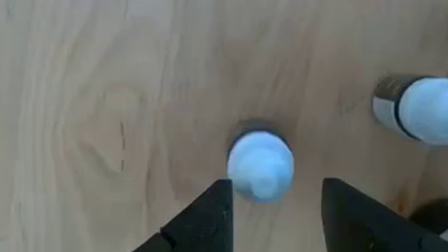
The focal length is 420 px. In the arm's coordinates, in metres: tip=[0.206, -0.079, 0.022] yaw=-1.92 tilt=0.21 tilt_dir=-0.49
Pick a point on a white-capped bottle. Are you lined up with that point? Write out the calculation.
White-capped bottle: at (260, 162)
Going straight down, the gripper lands at: (274, 193)
Error right in the picture ≈ -0.004 m
Error up in the picture ≈ 0.008 m
Picture right, in the arm's axes = (cos(yaw), sin(yaw)) = (cos(-1.92), sin(-1.92)) = (-0.342, -0.940)
Picture up, in the arm's axes = (-sin(yaw), cos(yaw)) = (0.940, -0.342)
Move = error right · picture right + error up · picture up = -0.004 · (-0.342, -0.940) + 0.008 · (0.940, -0.342) = (0.009, 0.001) m
New position = tip + move = (0.206, -0.079) + (0.009, 0.001) = (0.215, -0.078) m
Distance to move = √(0.009² + 0.001²) = 0.009 m
Lined up (within 0.02 m)? 0.009 < 0.02, so yes
